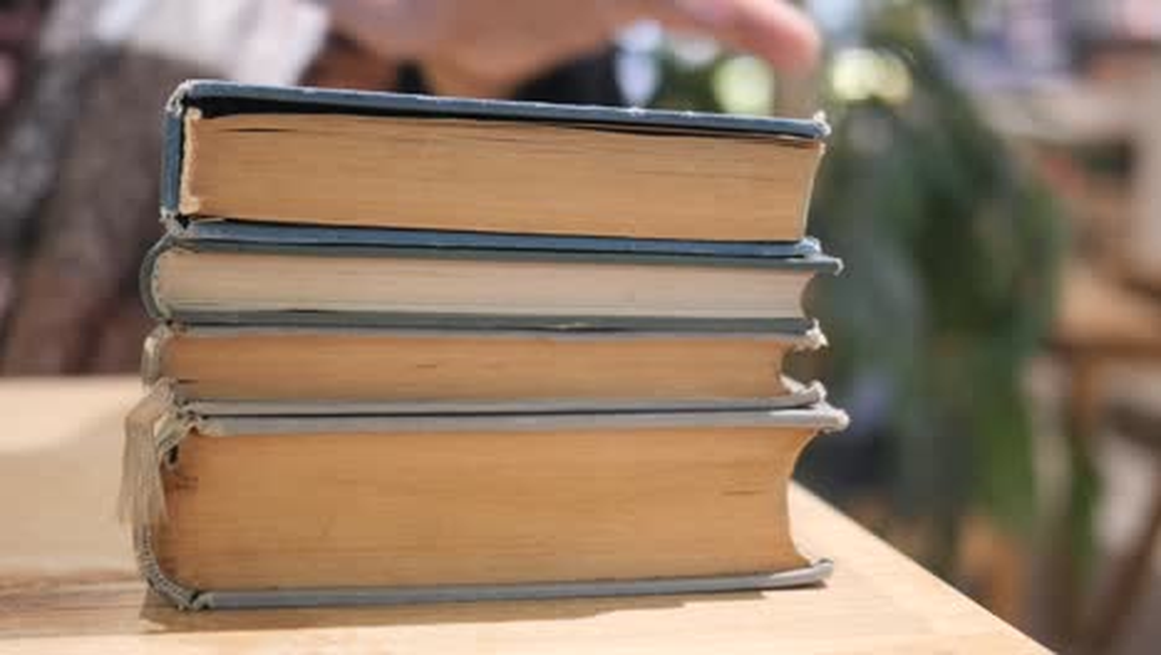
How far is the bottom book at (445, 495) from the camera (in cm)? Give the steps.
Edge pixels: (136, 513), (786, 499)
Real span ≈ 19.7 cm
Apparent span = √((786 − 136)² + (513 − 499)²) = 650 px
Focal length ≈ 2530 px
Distance from the camera = focal length × real span / apparent span = 2530 × 19.7 / 650 = 76.7 cm
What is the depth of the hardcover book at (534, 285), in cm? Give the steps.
Edge pixels: (144, 281), (802, 294)
Real span ≈ 19.6 cm
Apparent span = √((802 − 144)² + (294 − 281)²) = 658 px
Distance from the camera = focal length × real span / apparent span = 2530 × 19.6 / 658 = 75.4 cm
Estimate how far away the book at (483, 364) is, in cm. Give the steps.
Edge pixels: (144, 364), (784, 368)
Real span ≈ 19.3 cm
Apparent span = √((784 − 144)² + (368 − 364)²) = 640 px
Distance from the camera = focal length × real span / apparent span = 2530 × 19.3 / 640 = 76.3 cm
